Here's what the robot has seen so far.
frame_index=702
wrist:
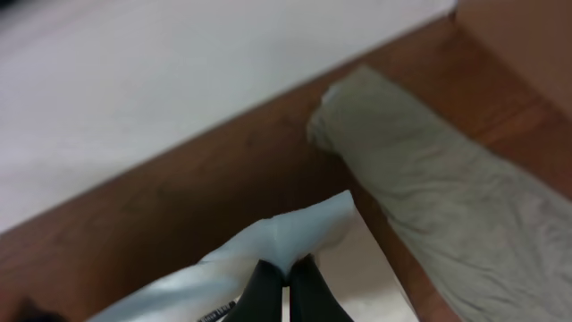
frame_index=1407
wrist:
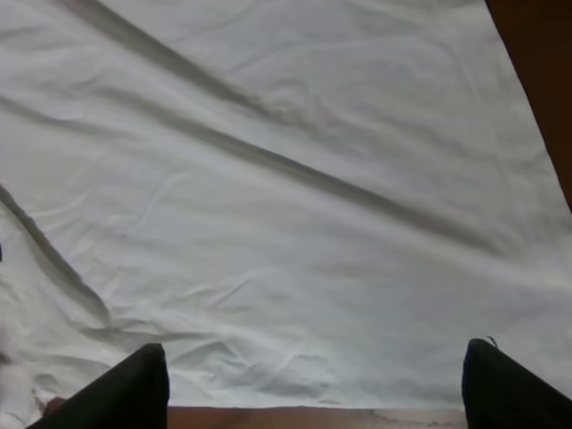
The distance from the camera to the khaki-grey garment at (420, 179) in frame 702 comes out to 506 millimetres.
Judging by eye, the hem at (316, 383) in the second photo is 323 millimetres from the camera.
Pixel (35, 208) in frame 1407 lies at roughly 419 millimetres from the camera.
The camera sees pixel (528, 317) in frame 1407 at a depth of 259 millimetres.
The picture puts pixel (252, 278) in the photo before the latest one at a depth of 70 millimetres.
